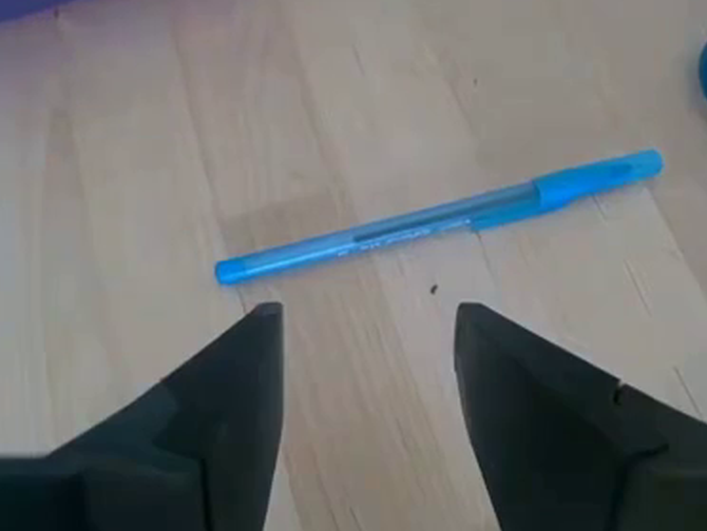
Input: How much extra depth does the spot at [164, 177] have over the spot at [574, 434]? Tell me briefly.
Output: by 154mm
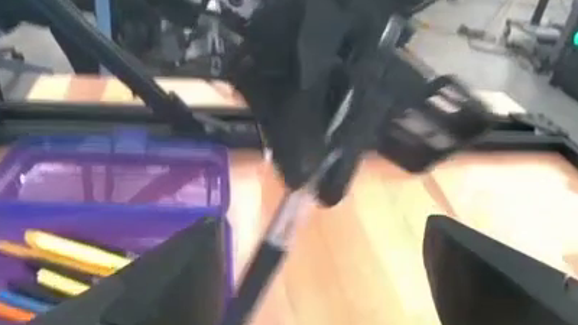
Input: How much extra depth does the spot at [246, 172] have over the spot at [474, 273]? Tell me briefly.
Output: by 436mm
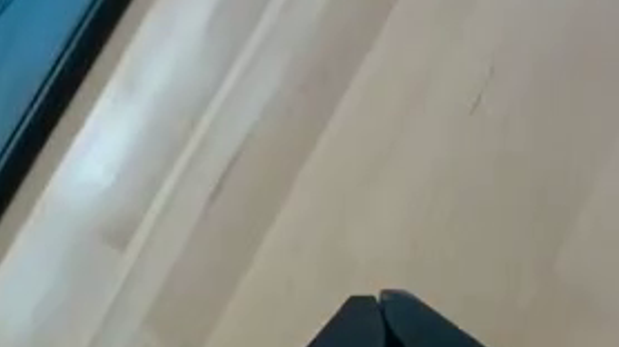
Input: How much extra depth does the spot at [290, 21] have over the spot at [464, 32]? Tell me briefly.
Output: by 78mm
